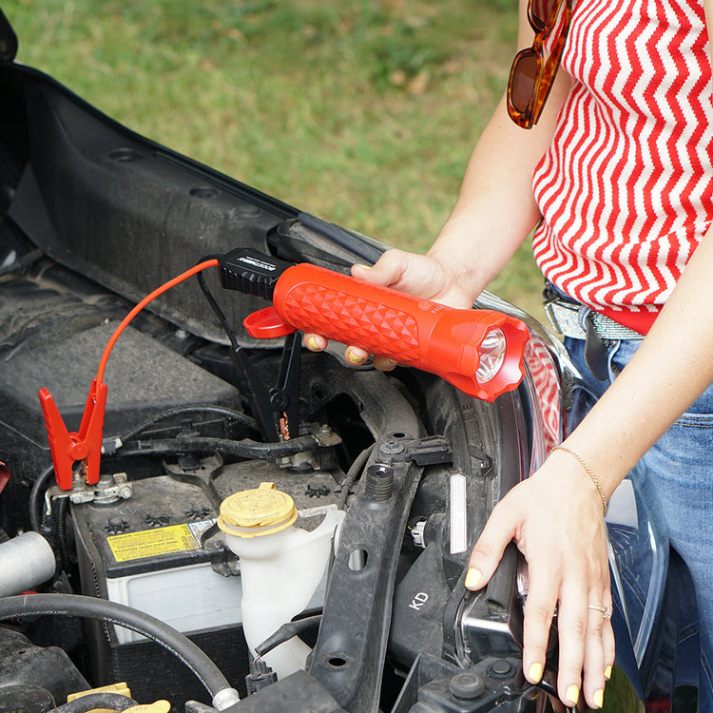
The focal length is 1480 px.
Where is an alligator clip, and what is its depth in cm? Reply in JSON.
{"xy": [76, 440], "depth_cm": 129.1}
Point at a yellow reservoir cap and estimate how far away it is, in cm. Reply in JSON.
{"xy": [257, 511], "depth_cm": 114.5}
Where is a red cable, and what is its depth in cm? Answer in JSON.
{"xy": [143, 306], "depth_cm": 138.3}
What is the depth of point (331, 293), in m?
1.267
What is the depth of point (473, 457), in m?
1.239
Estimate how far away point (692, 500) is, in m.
1.285
